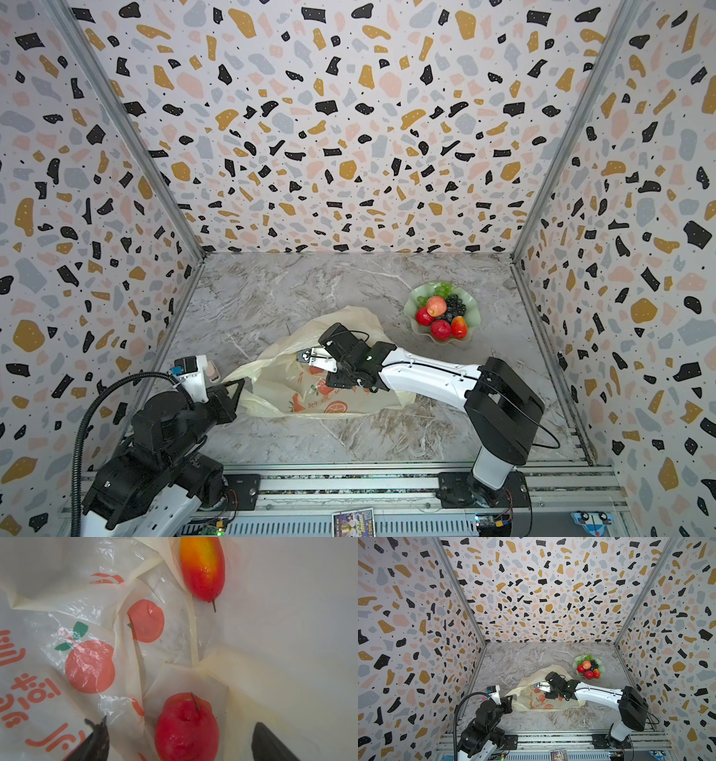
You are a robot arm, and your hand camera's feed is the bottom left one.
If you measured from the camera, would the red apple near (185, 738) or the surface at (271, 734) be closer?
The surface at (271, 734)
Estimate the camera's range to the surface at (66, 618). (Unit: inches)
~6.1 inches
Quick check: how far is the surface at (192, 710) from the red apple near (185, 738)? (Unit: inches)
~1.0 inches
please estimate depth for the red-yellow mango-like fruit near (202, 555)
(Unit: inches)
~7.0 inches
